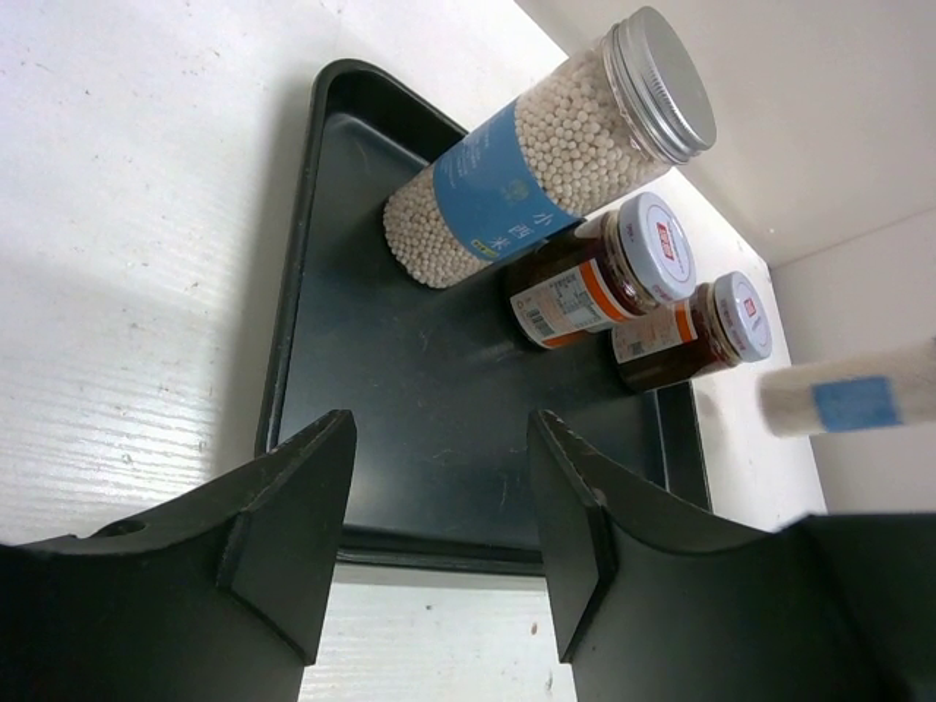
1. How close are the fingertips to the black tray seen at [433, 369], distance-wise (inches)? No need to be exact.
That's about 6 inches.
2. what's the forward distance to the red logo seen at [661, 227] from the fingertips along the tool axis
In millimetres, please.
The red logo seen at [661, 227] is 164 millimetres ahead.
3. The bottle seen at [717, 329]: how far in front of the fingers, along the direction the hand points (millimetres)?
163 millimetres in the pointing direction.
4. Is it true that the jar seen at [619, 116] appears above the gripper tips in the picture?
Yes.
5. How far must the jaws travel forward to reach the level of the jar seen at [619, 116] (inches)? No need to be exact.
5 inches.
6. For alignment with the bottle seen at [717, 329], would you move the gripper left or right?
The answer is right.
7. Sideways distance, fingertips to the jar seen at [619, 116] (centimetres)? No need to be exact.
6 centimetres right.
